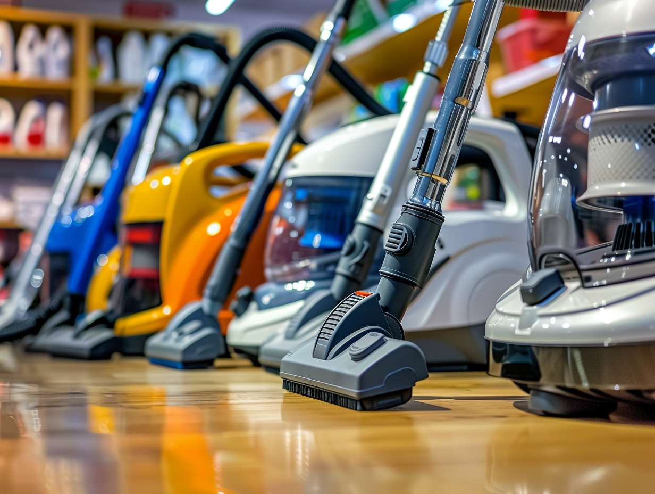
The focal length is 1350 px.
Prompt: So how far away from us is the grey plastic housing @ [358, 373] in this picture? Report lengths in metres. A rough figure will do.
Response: 1.97

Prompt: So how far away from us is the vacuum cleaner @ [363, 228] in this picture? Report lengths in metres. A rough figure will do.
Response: 2.37

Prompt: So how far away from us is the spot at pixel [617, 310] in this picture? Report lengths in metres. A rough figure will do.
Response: 1.87

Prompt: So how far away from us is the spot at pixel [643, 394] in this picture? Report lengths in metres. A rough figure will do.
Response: 1.87

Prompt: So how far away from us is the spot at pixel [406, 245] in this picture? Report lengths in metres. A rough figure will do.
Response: 2.08

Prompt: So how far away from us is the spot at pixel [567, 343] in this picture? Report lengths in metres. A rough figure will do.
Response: 1.89

